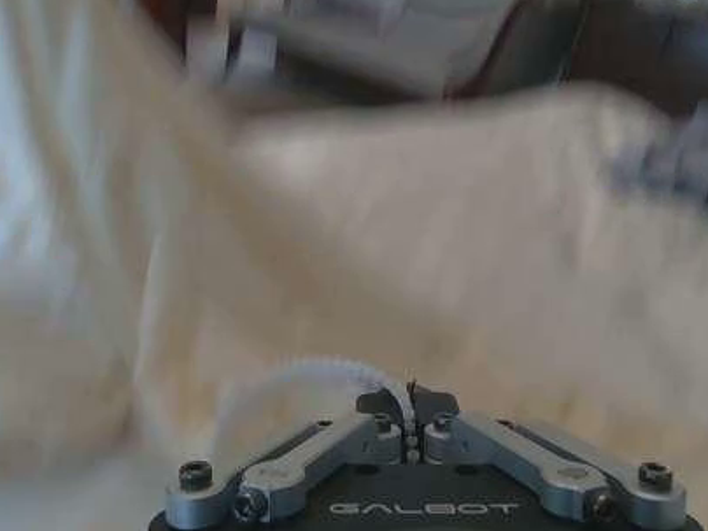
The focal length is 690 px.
In this picture, how far from the camera is the spot at pixel (35, 400)? Use a full sentence. Answer: The depth of the spot at pixel (35, 400) is 33.2 cm.
In this picture, how far from the camera is the spot at pixel (661, 403)? Use a full sentence. Answer: The depth of the spot at pixel (661, 403) is 50.5 cm.
In this picture, how far from the camera is the spot at pixel (309, 176)? Use a full sentence. Answer: The depth of the spot at pixel (309, 176) is 75.5 cm.
In this picture, how far from the camera is the spot at pixel (463, 265)? Use a full sentence. Answer: The depth of the spot at pixel (463, 265) is 62.6 cm.
